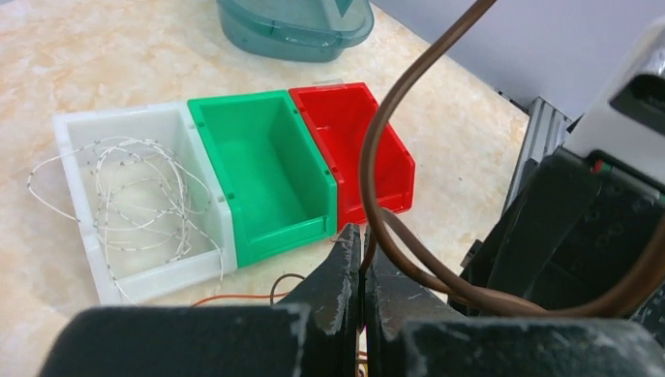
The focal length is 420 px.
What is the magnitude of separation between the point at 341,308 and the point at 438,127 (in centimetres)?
66.5

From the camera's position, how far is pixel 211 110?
18.61 inches

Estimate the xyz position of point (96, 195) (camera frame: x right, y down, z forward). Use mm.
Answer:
(-244, 7, 449)

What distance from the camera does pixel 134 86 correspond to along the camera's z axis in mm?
537

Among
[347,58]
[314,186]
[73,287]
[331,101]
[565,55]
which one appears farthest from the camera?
[565,55]

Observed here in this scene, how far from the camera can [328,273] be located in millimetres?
98

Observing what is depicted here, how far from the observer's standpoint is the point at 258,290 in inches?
18.05

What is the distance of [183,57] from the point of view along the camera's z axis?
0.588m

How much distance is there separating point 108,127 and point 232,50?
26.2 cm

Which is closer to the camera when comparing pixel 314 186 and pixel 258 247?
pixel 258 247

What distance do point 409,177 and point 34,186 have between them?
0.408m

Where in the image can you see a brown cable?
[379, 120]

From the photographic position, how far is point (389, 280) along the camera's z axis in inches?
3.66

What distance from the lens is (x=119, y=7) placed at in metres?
0.596

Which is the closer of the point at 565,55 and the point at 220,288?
the point at 220,288

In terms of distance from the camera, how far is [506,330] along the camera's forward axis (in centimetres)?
3.2

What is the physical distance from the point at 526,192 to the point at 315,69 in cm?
55.9

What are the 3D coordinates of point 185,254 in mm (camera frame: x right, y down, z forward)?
(-152, 69, 448)
